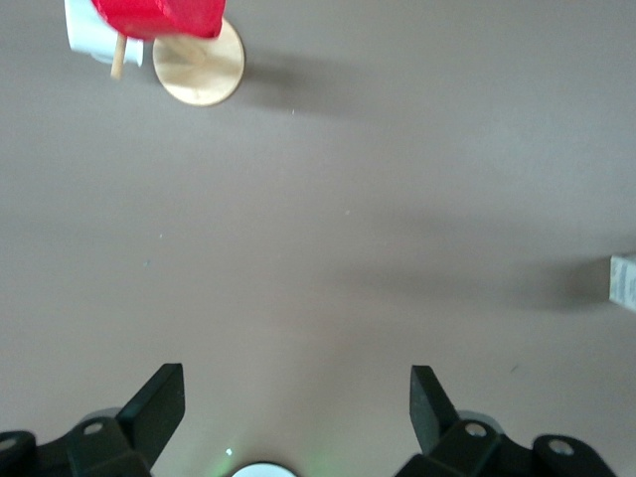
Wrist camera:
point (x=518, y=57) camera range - 529 millimetres
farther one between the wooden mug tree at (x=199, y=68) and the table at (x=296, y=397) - The table
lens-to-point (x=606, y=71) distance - 532 millimetres
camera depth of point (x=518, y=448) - 106 millimetres
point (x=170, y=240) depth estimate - 595 millimetres
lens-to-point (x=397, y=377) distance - 645 millimetres
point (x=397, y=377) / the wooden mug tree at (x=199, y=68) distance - 564 millimetres
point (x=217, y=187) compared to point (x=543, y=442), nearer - Point (x=543, y=442)
